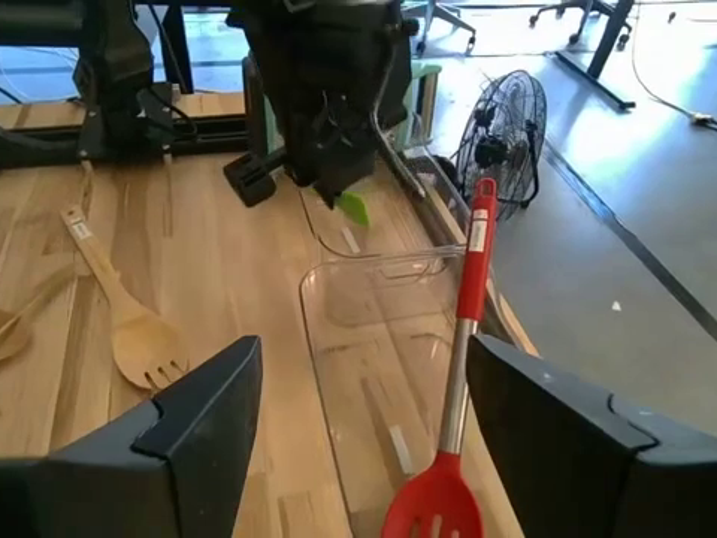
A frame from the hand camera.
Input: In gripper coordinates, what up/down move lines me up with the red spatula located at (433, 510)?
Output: Down 9.3 inches
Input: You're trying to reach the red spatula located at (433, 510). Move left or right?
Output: Right
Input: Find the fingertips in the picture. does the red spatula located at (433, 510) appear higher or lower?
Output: Lower
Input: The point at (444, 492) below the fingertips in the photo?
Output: Yes
